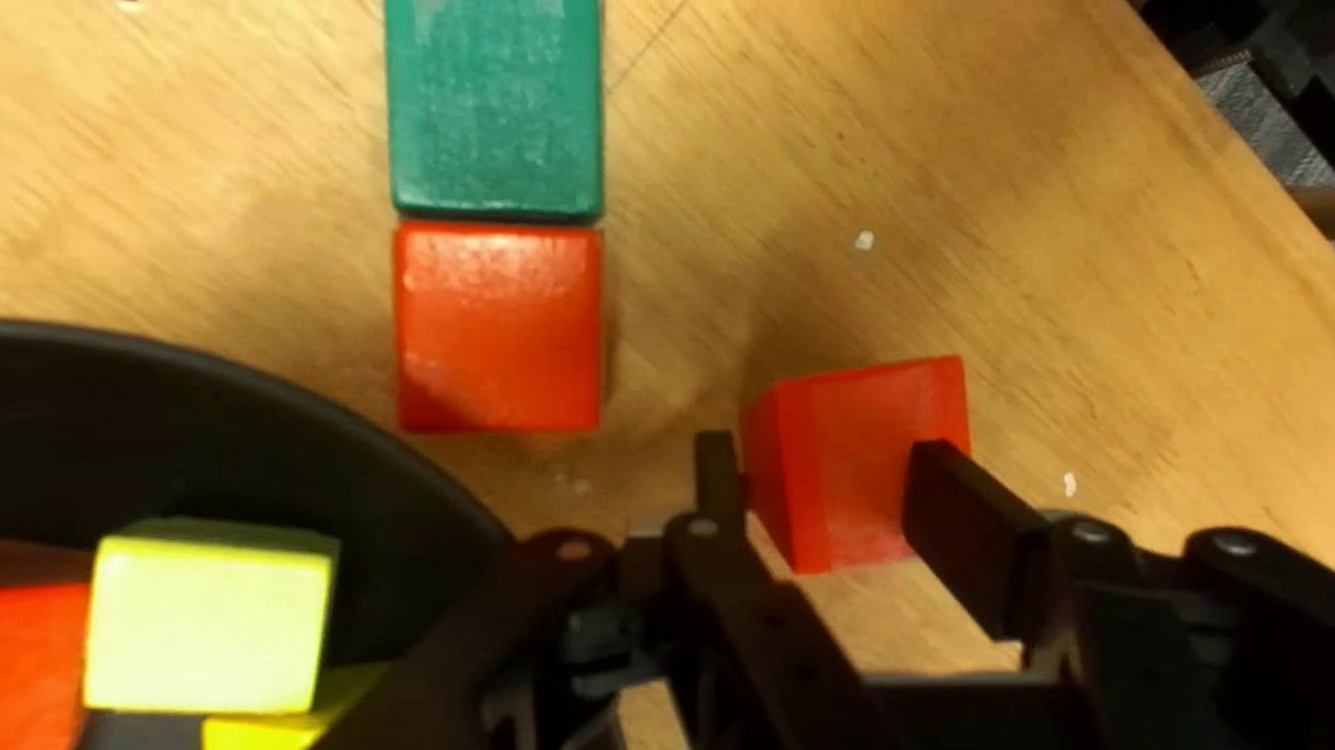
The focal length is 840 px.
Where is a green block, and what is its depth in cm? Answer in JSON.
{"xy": [497, 109], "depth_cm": 14.8}
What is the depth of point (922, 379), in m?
0.165
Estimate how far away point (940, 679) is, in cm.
9.8
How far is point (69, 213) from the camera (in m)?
0.158
